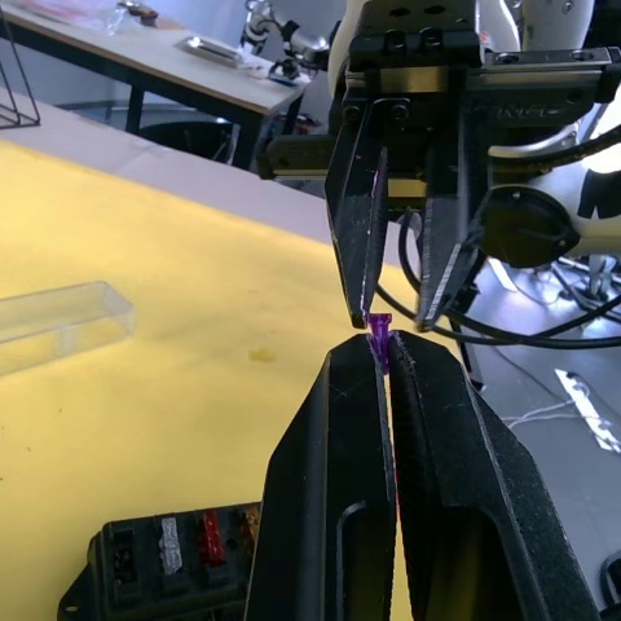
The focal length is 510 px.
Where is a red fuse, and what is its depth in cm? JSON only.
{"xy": [211, 549], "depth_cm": 19.3}
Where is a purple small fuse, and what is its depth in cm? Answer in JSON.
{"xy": [378, 322], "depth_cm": 10.3}
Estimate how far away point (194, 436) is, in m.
0.263
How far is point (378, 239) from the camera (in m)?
0.128
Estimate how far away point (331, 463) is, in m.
0.063
